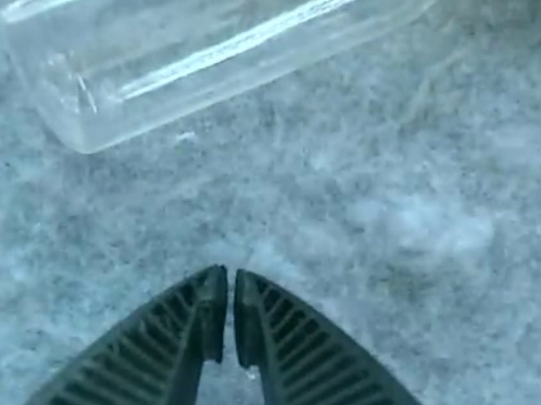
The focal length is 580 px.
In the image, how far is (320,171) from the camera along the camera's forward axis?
139mm

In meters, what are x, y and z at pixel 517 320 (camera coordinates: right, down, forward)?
(0.056, 0.027, 0.133)

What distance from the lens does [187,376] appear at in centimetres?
10.3

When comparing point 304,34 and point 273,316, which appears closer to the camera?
point 273,316

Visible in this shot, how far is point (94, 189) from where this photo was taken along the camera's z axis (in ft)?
0.466

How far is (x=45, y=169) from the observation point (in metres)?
0.143

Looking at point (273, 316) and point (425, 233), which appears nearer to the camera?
point (273, 316)

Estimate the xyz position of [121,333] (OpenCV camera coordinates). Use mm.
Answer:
(-27, 24, 106)

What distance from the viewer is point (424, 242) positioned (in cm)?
13.6

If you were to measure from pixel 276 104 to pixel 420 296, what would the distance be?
0.057m

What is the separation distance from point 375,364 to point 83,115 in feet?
0.305

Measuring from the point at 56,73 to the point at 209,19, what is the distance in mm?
41

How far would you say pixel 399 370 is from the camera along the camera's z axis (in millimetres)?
134

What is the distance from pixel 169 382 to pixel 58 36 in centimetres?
9.6

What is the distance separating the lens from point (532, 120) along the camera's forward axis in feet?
0.451

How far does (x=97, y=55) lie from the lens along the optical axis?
146 millimetres

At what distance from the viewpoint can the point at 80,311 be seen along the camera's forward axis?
138mm

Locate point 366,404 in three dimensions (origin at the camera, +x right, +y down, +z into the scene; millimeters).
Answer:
(14, 30, 89)

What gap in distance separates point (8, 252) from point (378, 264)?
8.8cm

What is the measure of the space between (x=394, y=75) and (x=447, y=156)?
0.93 inches

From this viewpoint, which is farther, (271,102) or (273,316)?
(271,102)
